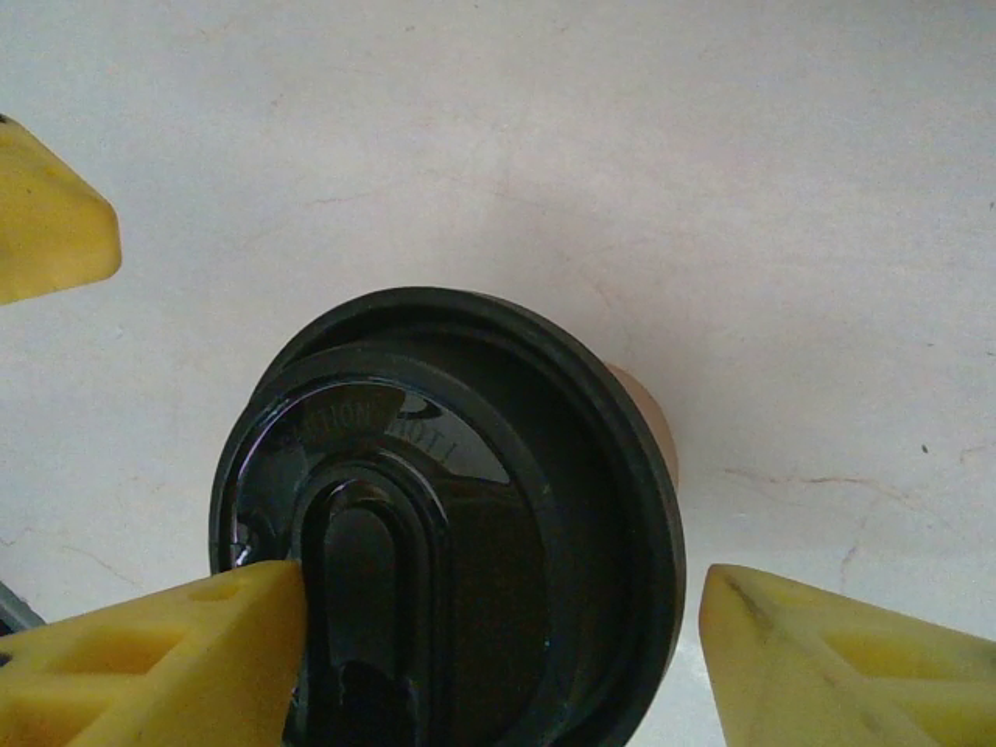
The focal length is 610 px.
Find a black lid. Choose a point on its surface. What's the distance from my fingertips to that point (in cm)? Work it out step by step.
Where the fingertips would meet: at (503, 592), depth ~ 9.4 cm
Black lid: at (461, 478), depth ~ 8.7 cm
Ahead = object depth - fingertip depth = 8.7 - 9.4 = -0.7 cm
Right of the fingertips ~ -0.6 cm
Down from the fingertips ~ -1.9 cm
Straight-line distance = sqrt(ahead**2 + right**2 + down**2) = sqrt((-0.7)**2 + (-0.6)**2 + (-1.9)**2) = 2.1 cm
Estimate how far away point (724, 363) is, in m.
0.17
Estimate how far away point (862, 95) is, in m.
0.15
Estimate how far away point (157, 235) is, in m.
0.27
